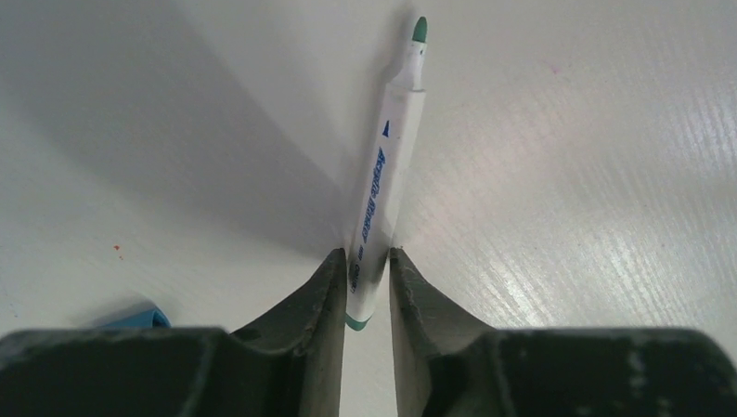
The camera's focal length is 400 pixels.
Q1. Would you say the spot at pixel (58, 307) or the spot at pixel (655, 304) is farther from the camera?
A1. The spot at pixel (655, 304)

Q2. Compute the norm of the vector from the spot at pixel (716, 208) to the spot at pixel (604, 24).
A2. 3.7 inches

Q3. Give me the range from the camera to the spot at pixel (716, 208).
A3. 6.1 inches

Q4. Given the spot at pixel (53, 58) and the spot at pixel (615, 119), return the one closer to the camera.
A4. The spot at pixel (53, 58)

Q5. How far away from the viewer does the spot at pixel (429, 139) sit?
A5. 5.3 inches

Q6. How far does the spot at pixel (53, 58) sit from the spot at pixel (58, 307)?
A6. 3.7 inches

